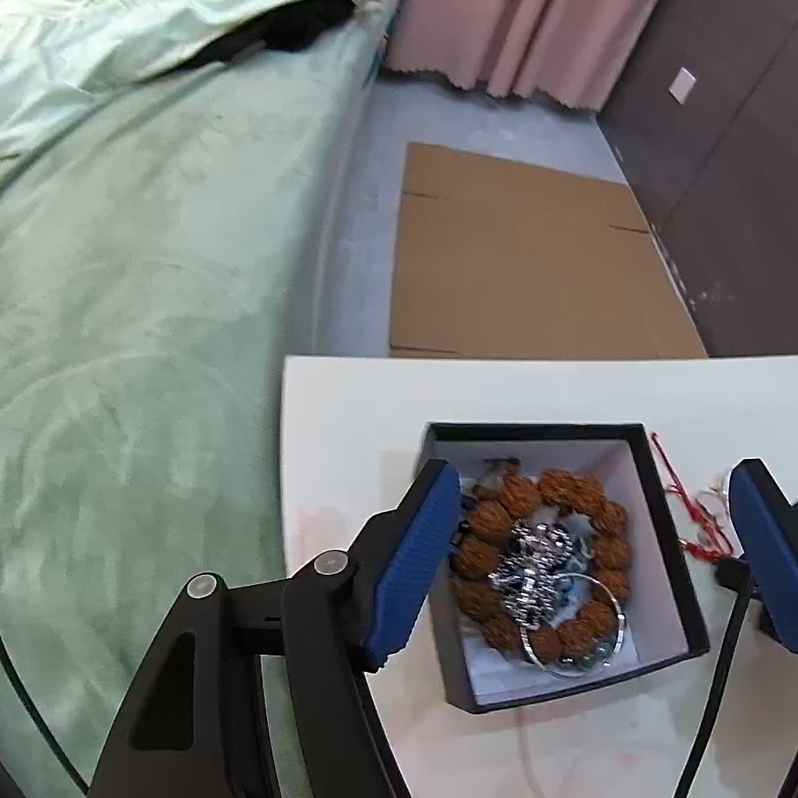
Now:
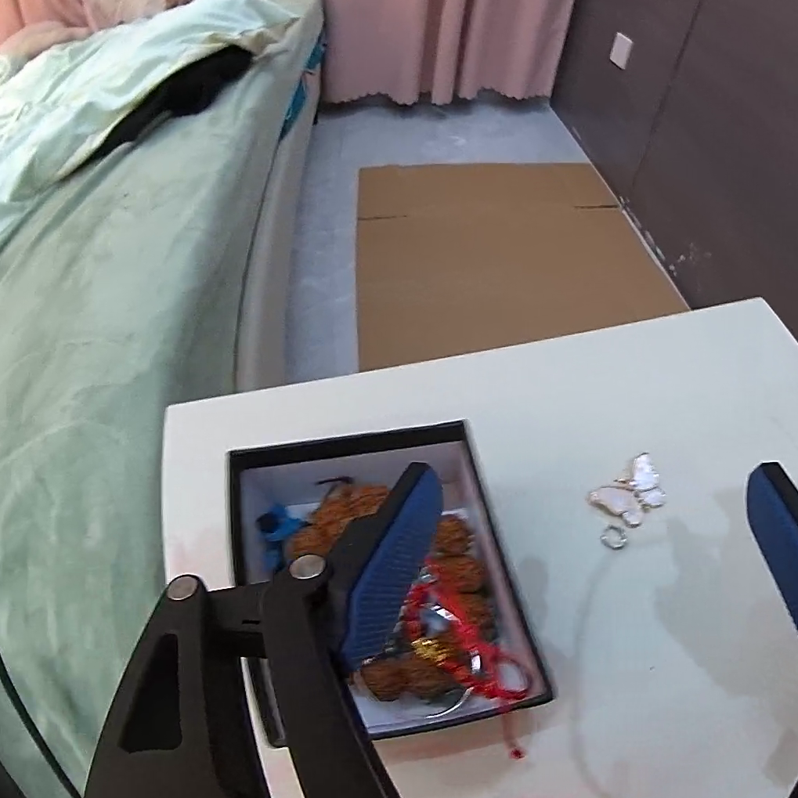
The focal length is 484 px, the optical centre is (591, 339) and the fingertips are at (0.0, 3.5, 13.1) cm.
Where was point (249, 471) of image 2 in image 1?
[439, 442]
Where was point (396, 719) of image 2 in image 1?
[526, 685]
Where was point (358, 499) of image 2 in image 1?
[529, 480]
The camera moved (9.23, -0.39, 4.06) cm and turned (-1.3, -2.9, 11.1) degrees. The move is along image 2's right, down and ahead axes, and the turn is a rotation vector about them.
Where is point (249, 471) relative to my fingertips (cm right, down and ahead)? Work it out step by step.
Same point in image 1: (439, 442)
Lens distortion: too large to triangulate
Depth by eye ≈ 15.3 cm
Right of the camera ≈ -13.7 cm
Down from the camera ≈ 5.3 cm
From the fingertips = (right, down, depth) - fingertips = (-13.7, 5.3, 15.3) - (0.0, 3.5, 13.1) = (-13.7, 1.8, 2.2) cm
Between the fingers? no
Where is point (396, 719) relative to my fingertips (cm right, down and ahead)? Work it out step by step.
Same point in image 1: (526, 685)
Lens distortion: too large to triangulate
Depth by eye ≈ 14.2 cm
Right of the camera ≈ -8.1 cm
Down from the camera ≈ 15.8 cm
From the fingertips = (right, down, depth) - fingertips = (-8.1, 15.8, 14.2) - (0.0, 3.5, 13.1) = (-8.1, 12.3, 1.1) cm
Between the fingers? no
